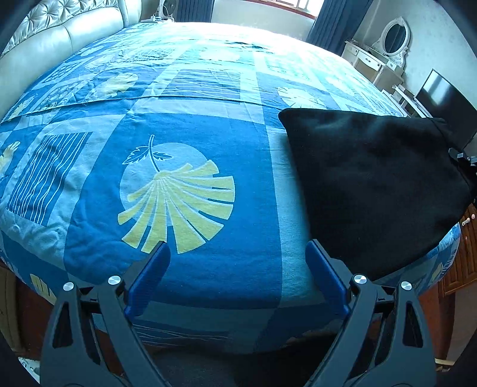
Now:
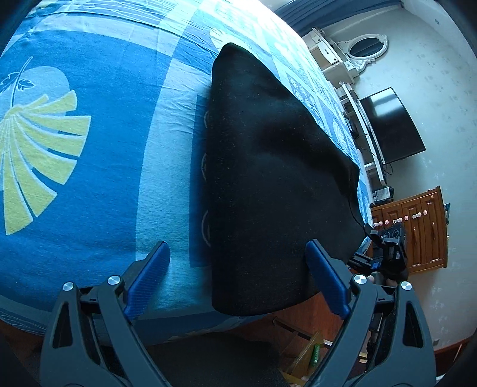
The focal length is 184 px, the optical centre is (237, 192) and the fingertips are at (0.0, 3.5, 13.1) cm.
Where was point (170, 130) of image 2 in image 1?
[286, 178]
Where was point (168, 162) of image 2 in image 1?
[291, 199]
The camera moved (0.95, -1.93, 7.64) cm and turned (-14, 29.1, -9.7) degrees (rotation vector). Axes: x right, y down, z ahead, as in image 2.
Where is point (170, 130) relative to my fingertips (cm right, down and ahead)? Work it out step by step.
In image 1: (286, 178)
Lens distortion: too large to triangulate
Depth by eye ≈ 13.5 cm
Right of the camera ≈ -5.5 cm
Down from the camera ≈ -5.0 cm
Offset = (right, down, depth) - fingertips = (-5.5, -5.0, 13.5) - (0.0, 3.5, 13.1) = (-5.5, -8.5, 0.4) cm
Between the fingers? no
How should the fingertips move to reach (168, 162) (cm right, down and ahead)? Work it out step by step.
In image 1: (291, 199)
Lens distortion: too large to triangulate
Depth by eye ≈ 12.8 cm
Right of the camera ≈ -5.1 cm
Down from the camera ≈ -2.3 cm
Offset = (right, down, depth) - fingertips = (-5.1, -2.3, 12.8) - (0.0, 3.5, 13.1) = (-5.1, -5.8, -0.3) cm
Between the fingers? no
